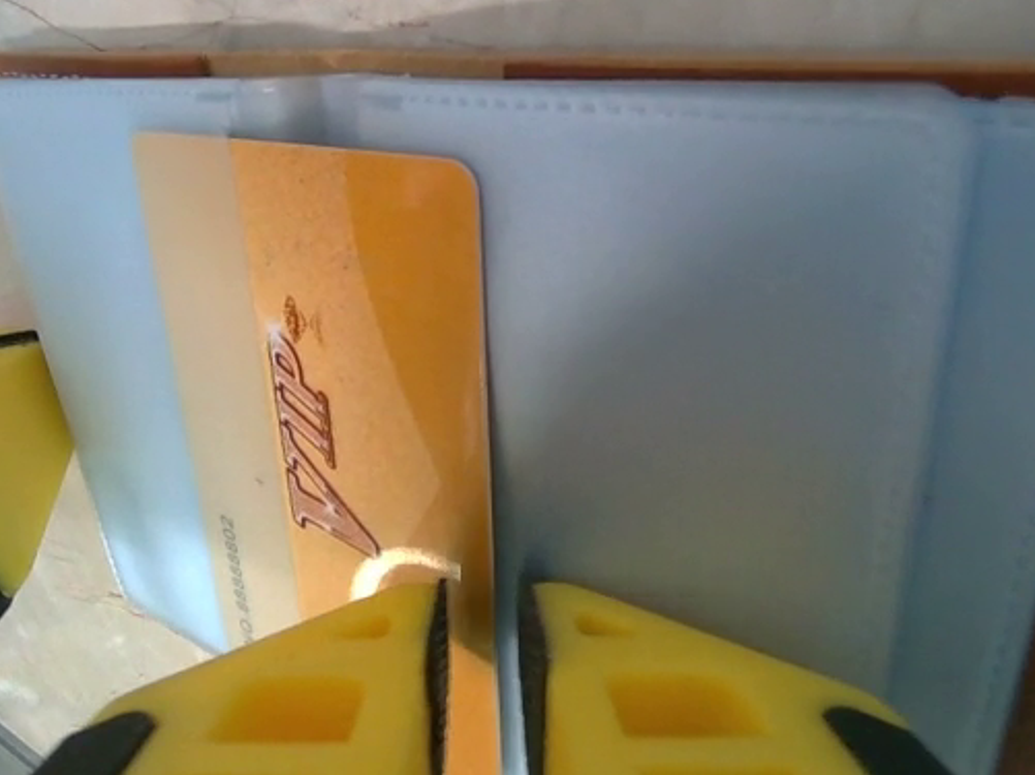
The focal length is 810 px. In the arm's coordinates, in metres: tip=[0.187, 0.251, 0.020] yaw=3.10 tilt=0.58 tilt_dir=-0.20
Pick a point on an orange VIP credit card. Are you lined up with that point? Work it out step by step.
Orange VIP credit card: pixel (337, 443)
Where the gripper would land: (489, 617)
Gap right in the picture: about -0.022 m
Gap up in the picture: about 0.016 m
Picture right, in the arm's axes = (cos(yaw), sin(yaw)) = (cos(3.10), sin(3.10)) = (-0.999, 0.042)
Picture up, in the arm's axes = (-sin(yaw), cos(yaw)) = (-0.042, -0.999)
Move = gap right * picture right + gap up * picture up = -0.022 * (-0.999, 0.042) + 0.016 * (-0.042, -0.999) = (0.021, -0.017) m
New position = tip + move = (0.187, 0.251) + (0.021, -0.017) = (0.208, 0.234) m
Distance to move = sqrt(0.021^2 + (-0.017)^2) = 0.027 m
Lined up (within 0.02 m)? 0.027 >= 0.02, so no
